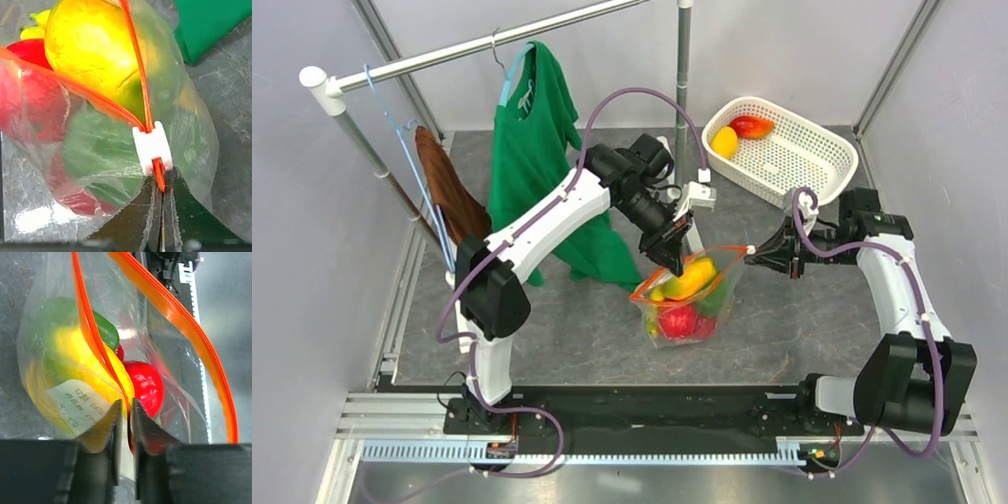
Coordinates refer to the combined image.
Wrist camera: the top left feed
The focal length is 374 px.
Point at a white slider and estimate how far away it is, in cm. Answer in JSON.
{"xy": [153, 149], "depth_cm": 15.0}
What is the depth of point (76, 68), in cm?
19.8
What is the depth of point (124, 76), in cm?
18.7
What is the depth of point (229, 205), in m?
0.338
